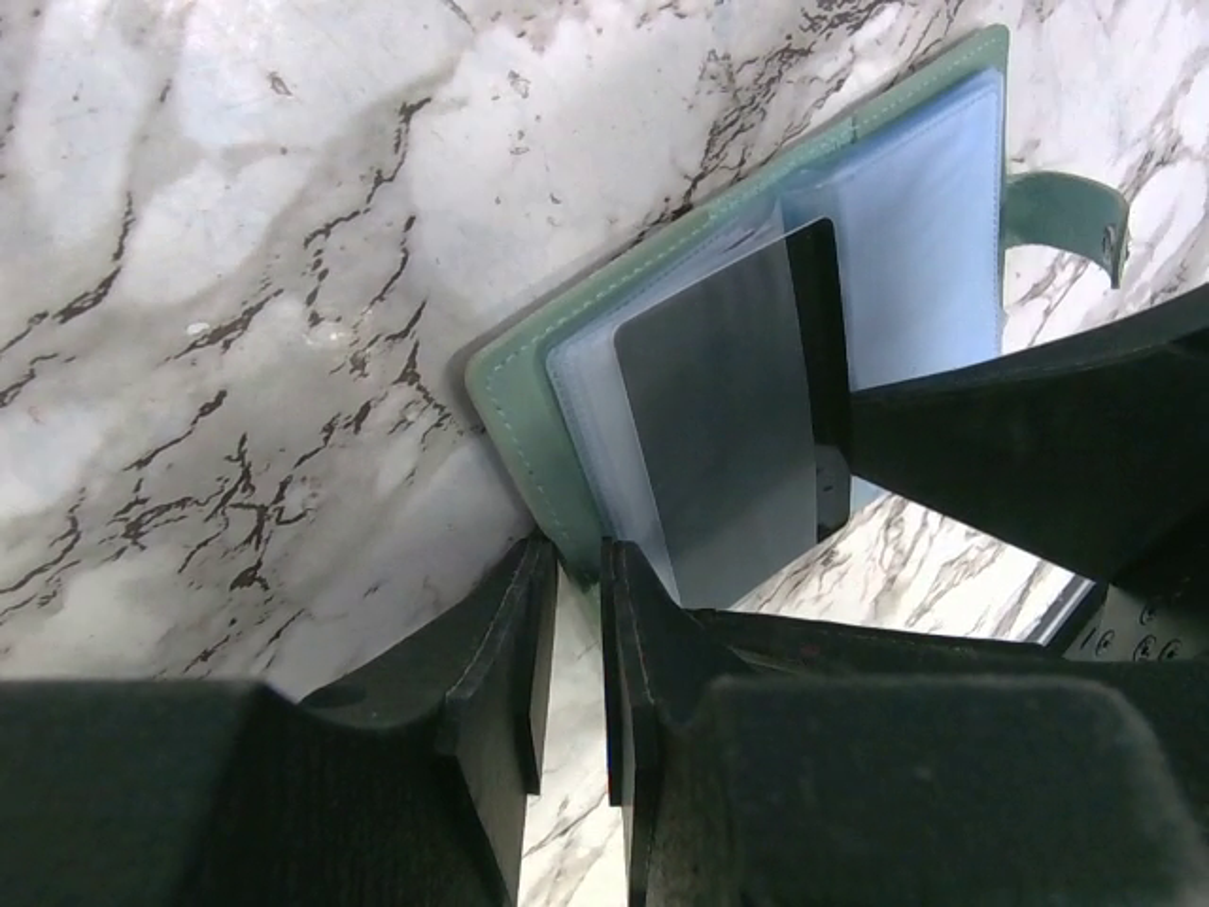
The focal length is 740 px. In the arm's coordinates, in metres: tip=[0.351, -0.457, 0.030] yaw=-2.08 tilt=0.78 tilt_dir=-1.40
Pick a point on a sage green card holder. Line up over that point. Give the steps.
Sage green card holder: pixel (1068, 212)
Where the gripper would land: (568, 550)
Offset right in the picture ≈ 0.154 m
Offset up in the picture ≈ 0.059 m
Picture right, in the arm's axes = (cos(yaw), sin(yaw)) = (cos(-2.08), sin(-2.08)) = (-0.487, -0.873)
Picture up, in the arm's axes = (-sin(yaw), cos(yaw)) = (0.873, -0.487)
Move = offset right * picture right + offset up * picture up = 0.154 * (-0.487, -0.873) + 0.059 * (0.873, -0.487) = (-0.023, -0.163) m
Goal = tip + move = (0.351, -0.457) + (-0.023, -0.163) = (0.328, -0.620) m
Distance to move = sqrt((-0.023)^2 + (-0.163)^2) = 0.165 m
Already lined up (within 0.02 m)? 0.165 >= 0.02, so no
